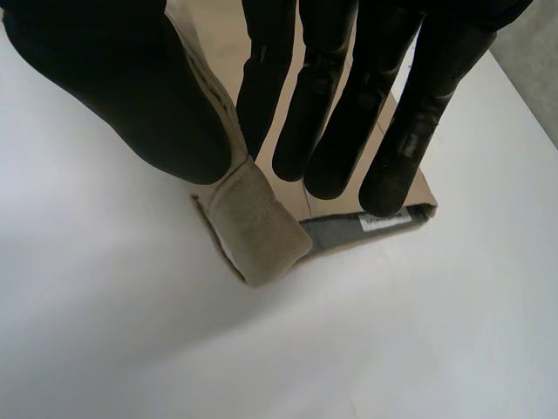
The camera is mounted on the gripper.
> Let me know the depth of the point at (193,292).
about 9.5 inches
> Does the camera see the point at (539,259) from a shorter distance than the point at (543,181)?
yep
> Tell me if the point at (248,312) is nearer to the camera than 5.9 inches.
nope
